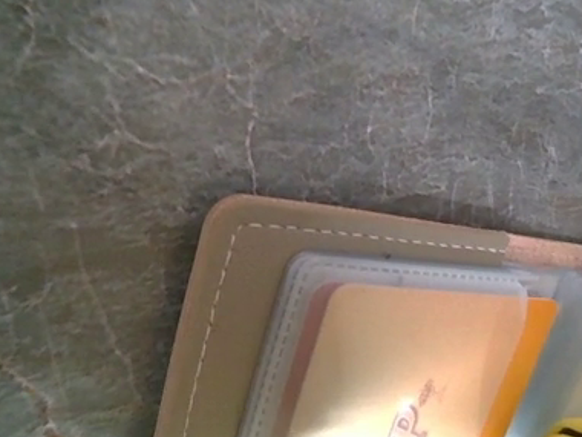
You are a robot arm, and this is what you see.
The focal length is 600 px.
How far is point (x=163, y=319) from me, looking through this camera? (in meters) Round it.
0.09 meters

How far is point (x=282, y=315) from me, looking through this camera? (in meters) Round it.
0.09 meters

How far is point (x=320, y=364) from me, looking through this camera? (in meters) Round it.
0.09 meters

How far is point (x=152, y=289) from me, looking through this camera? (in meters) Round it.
0.09 meters

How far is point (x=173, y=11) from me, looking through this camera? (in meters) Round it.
0.08 meters

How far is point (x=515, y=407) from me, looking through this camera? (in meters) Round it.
0.12 meters

